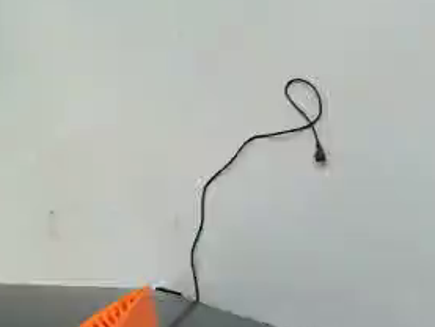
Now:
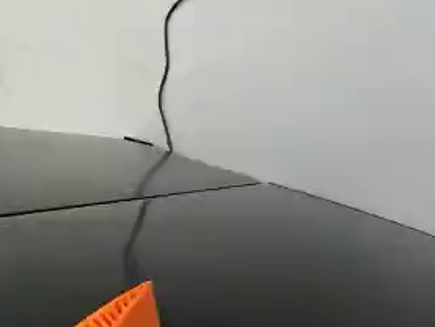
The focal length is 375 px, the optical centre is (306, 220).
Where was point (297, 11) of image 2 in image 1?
[315, 184]
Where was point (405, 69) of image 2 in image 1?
[411, 228]
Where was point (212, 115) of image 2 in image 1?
[239, 268]
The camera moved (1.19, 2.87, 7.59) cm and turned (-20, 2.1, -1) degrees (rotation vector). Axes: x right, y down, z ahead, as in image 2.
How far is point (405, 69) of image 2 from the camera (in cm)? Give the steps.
In image 1: (411, 228)
Lens distortion: small
With the camera's turn undone = (411, 228) rotated by (20, -2.1, 1) degrees = (403, 95)
Shift in y = 95 - 69 = 26 px
Pixels from centre = 95 - 220 = -125 px
Depth = (focal length * move down - pixels from centre * move ahead) / shift = (375 * 2.87 - (-125) * 7.59) / 26 = (1076.25 - (-948.75)) / 26 = 2025 / 26 = 77.9 cm
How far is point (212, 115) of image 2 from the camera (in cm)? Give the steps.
In image 1: (239, 268)
Lens distortion: small
With the camera's turn undone = (239, 268) rotated by (20, -2.1, 1) degrees = (224, 134)
Shift in y = 134 - 115 = 19 px
Pixels from centre = 134 - 220 = -86 px
Depth = (focal length * move down - pixels from centre * move ahead) / shift = (375 * 2.87 - (-86) * 7.59) / 19 = (1076.25 - (-652.74)) / 19 = 1728.99 / 19 = 91.0 cm
